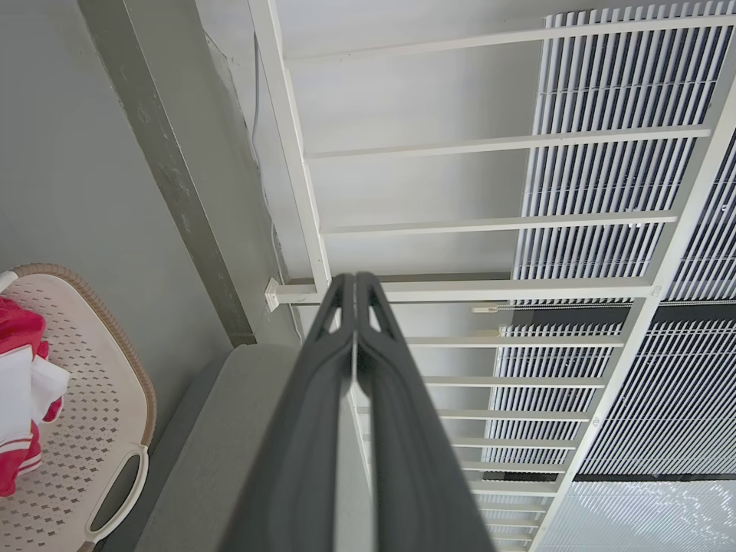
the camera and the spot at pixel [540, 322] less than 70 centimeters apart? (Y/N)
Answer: N.
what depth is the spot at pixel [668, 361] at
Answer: Approximately 117.7 centimeters.
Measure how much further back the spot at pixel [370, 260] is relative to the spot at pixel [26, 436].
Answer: Approximately 83.1 centimeters.
